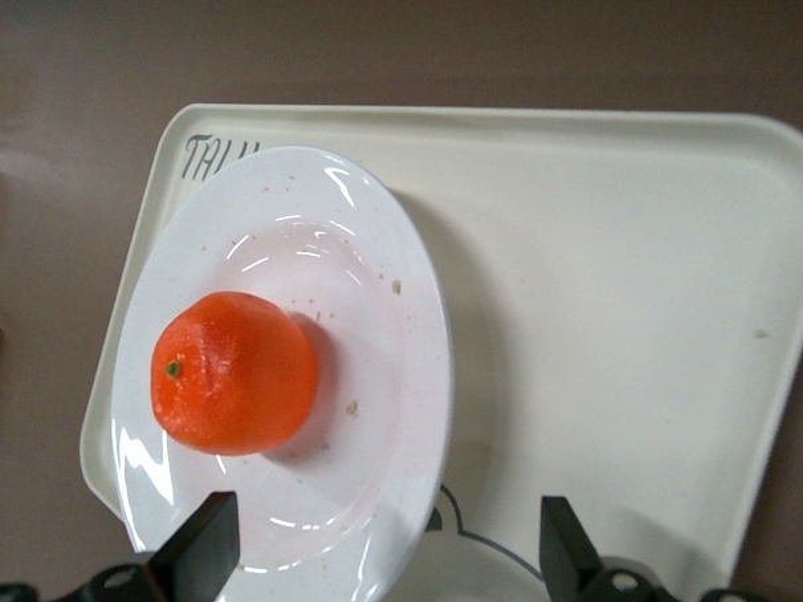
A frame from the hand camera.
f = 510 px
Between the plate at (296, 228) and the orange at (233, 365), my fingertips are closest to the orange.
